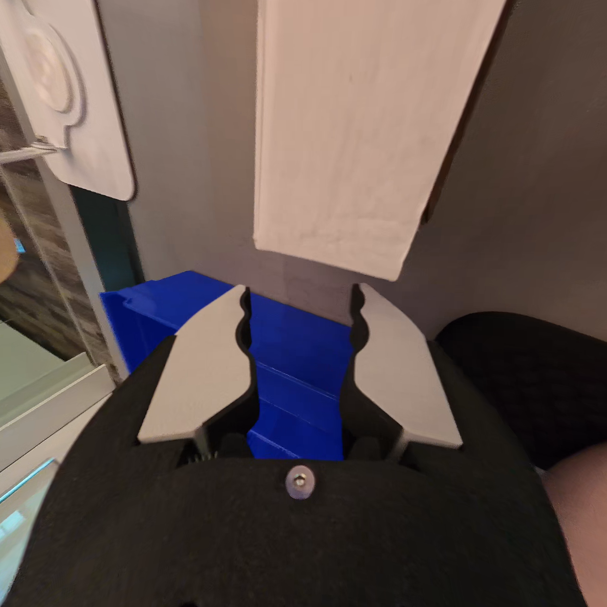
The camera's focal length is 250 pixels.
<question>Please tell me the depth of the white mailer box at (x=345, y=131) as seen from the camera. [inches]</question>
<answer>Close to 2.6 in.</answer>
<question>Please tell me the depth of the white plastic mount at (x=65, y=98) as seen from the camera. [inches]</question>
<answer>Close to 10.6 in.</answer>
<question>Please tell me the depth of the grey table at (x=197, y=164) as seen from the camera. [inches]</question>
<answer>Close to 9.9 in.</answer>
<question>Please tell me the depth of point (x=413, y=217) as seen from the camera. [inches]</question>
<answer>Close to 2.9 in.</answer>
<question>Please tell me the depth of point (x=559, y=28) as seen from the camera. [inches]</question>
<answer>Close to 5.0 in.</answer>
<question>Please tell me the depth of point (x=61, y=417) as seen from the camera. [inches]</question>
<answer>Close to 100.1 in.</answer>
